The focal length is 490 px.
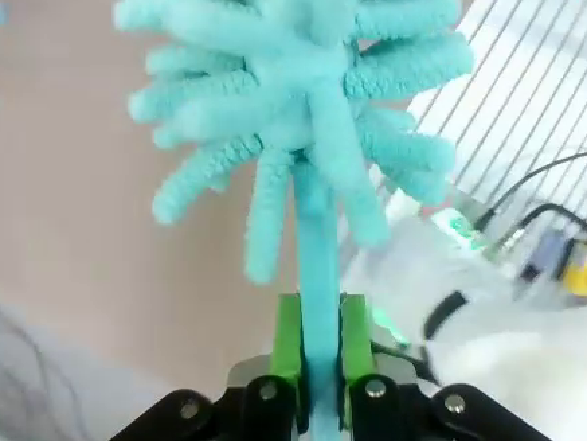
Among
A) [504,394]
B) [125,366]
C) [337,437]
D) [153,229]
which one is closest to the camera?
[337,437]

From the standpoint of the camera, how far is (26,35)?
354 millimetres

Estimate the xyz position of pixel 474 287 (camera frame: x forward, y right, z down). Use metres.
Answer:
(0.457, 0.178, 0.067)

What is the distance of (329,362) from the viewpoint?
126 mm

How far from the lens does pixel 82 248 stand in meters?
0.430

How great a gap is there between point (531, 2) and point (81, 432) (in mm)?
1952

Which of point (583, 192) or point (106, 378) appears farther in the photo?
point (106, 378)

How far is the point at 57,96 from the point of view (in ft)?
1.241

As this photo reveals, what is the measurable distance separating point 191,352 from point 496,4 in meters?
0.546

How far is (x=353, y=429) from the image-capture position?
0.306 feet

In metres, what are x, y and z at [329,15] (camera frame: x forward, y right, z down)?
(0.090, 0.007, -0.040)

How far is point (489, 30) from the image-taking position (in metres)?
0.547

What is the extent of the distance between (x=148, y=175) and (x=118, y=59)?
104 millimetres

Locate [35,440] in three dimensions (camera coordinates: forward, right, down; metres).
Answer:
(1.668, -1.068, 0.900)

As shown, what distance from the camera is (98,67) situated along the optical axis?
376 mm

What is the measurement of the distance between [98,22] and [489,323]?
0.420 metres

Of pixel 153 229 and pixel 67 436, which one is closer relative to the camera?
pixel 153 229

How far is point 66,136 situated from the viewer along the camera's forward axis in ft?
1.286

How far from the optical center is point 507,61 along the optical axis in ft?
1.849

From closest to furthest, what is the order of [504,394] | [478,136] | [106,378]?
1. [504,394]
2. [478,136]
3. [106,378]

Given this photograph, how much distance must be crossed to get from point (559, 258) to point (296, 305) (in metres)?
0.658

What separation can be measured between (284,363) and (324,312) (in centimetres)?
1.7

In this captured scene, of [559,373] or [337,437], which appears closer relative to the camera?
[337,437]
